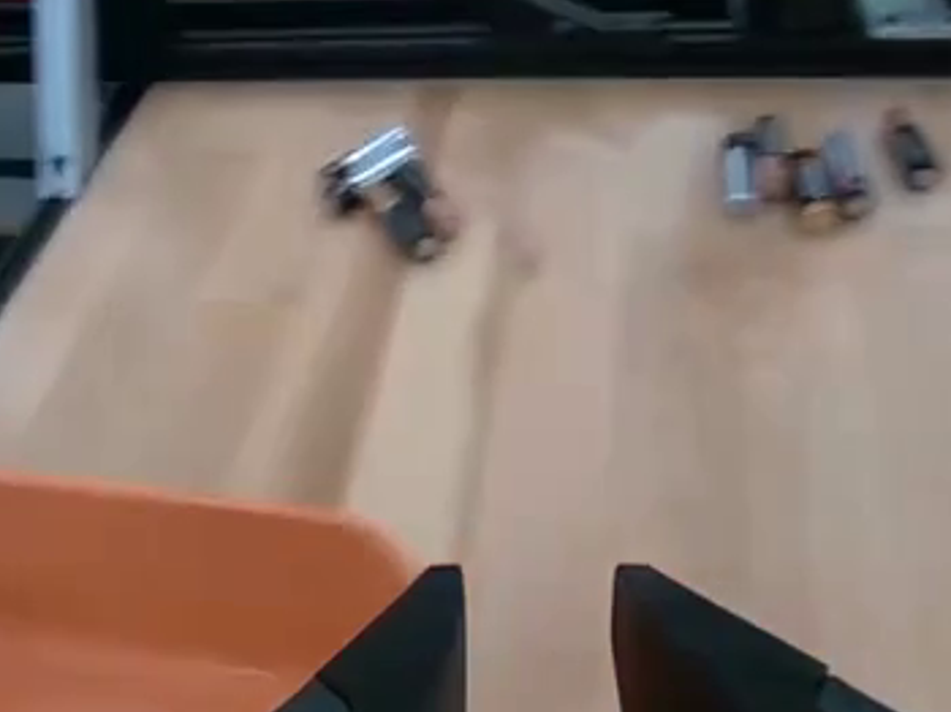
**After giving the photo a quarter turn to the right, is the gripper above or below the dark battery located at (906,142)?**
above

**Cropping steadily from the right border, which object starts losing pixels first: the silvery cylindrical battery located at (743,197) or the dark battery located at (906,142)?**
the dark battery

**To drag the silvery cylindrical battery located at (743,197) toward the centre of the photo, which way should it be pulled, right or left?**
left

